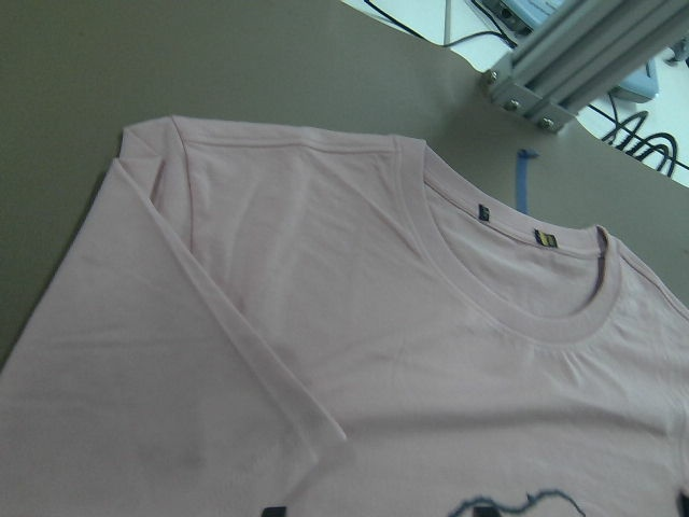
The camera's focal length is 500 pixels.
Estimate how far the spot at pixel <148, 210> lies from the spot at pixel <331, 209> in the physical scene. Report lengths in metres. No need to be exact. Reply in plain English.
0.09 m
how far is the spot at pixel <156, 285> from the spot at pixel <510, 276> in real life
Report lengths in metres. No need to be exact. Reply in plain English.
My estimate is 0.21 m.
How far is the spot at pixel <458, 77> to the spot at pixel <157, 224> in metres? No need to be exact. Reply in plain English.
Estimated: 0.25 m.
Compute the depth difference, the spot at pixel <510, 276> minus the spot at pixel <148, 210>. Report lengths in metres. No need to be exact. Reply in plain English.
0.09 m farther.
The spot at pixel <331, 209> vs the spot at pixel <5, 187>: is the first one nearer the camera? (yes/no)
no
What's the camera's distance to the spot at pixel <458, 77> in metres? No need to be exact. Reply in plain English.
0.36 m from the camera.
how far away is the spot at pixel <157, 224> from the camera in this shot
Report lengths in metres. No need to be exact. Reply in plain English.
The camera is 0.22 m from the spot at pixel <157, 224>.
